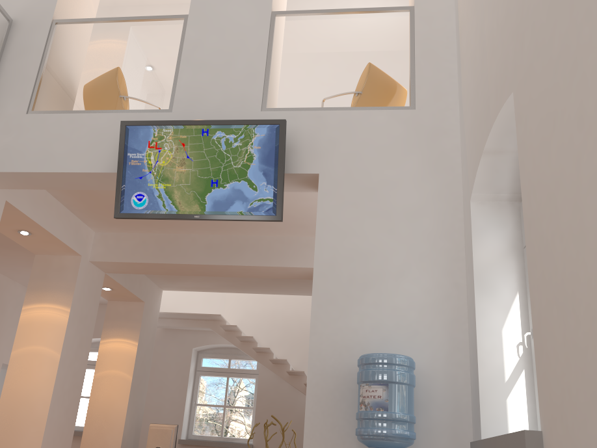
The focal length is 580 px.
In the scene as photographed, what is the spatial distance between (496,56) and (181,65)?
2969 millimetres

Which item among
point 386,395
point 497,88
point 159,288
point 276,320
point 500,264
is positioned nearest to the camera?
point 497,88

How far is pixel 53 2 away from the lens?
18.9 ft

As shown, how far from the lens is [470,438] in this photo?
3.81 meters

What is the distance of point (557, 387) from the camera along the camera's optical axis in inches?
84.4

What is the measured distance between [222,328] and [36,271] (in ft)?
11.8

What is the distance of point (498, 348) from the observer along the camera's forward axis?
12.2ft

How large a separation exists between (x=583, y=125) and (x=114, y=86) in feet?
14.3

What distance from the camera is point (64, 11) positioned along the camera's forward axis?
19.4 ft

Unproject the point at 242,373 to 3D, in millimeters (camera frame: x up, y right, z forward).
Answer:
(-2832, -1065, 10844)

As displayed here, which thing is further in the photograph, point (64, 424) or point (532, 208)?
point (64, 424)

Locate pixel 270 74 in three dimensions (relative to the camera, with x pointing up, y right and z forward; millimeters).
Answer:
(1331, -253, 5157)

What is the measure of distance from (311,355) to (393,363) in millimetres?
719

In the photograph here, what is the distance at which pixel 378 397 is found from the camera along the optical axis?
3.57 metres

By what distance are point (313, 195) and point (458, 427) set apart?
2.88 m

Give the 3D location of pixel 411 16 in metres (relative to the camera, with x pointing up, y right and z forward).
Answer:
(1.85, 1.01, 5.21)

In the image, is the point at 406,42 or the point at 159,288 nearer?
the point at 406,42

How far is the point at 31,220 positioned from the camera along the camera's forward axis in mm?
6121

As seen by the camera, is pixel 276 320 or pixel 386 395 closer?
pixel 386 395

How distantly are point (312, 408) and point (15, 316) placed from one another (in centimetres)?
801

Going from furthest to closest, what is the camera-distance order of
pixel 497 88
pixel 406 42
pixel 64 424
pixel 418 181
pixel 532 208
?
pixel 64 424
pixel 406 42
pixel 418 181
pixel 497 88
pixel 532 208

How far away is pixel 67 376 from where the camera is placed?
22.4ft

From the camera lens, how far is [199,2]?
555 centimetres
